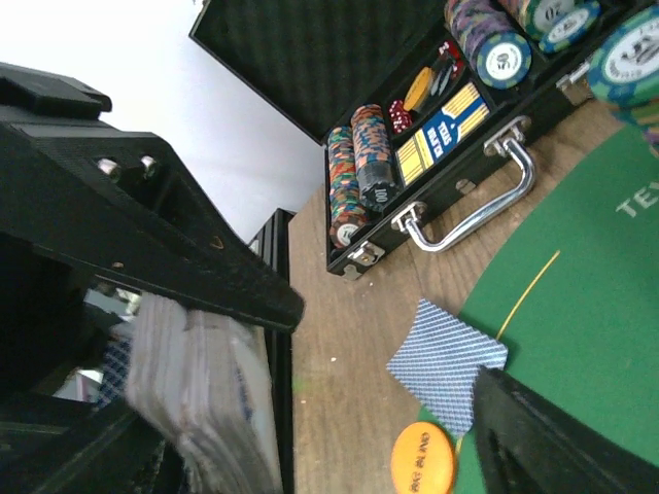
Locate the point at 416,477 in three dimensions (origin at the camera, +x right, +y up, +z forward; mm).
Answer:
(55, -143, 247)

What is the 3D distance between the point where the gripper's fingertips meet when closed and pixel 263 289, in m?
0.03

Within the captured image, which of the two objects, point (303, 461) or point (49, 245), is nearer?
point (49, 245)

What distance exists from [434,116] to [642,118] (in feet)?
0.69

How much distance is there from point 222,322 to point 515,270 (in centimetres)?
21.5

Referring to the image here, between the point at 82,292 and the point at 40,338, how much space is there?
0.077ft

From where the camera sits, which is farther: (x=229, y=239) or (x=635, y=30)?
(x=635, y=30)

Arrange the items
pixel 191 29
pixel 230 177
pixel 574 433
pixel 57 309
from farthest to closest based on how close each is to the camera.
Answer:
pixel 230 177 > pixel 191 29 > pixel 57 309 > pixel 574 433

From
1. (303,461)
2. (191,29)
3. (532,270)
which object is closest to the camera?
(532,270)

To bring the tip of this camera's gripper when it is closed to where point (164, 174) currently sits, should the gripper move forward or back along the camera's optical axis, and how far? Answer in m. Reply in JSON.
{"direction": "forward", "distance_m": 0.031}

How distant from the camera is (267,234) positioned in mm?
675

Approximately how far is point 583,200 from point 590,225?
1.9cm

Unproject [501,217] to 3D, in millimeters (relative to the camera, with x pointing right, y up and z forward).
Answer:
(124, 21, 284)

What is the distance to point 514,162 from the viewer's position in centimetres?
29.5

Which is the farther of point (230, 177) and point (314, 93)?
point (230, 177)

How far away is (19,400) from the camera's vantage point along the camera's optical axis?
10.6 centimetres

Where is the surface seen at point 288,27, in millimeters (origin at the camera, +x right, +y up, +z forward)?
(-44, 248, 450)

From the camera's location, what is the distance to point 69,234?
0.09 metres

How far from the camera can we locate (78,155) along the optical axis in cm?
8.8

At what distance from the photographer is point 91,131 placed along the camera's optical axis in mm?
101

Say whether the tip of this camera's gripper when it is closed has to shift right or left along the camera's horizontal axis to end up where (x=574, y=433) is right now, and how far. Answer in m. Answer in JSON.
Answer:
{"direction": "right", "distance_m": 0.038}

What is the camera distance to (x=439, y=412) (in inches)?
9.94

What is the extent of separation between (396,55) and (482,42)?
14.5 cm

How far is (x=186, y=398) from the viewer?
7.1cm

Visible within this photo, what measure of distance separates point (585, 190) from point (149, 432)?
257 millimetres

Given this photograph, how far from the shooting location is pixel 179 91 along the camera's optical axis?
21.15 inches

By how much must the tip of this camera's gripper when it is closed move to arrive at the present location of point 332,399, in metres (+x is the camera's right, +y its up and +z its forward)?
(0.002, -0.102, 0.262)
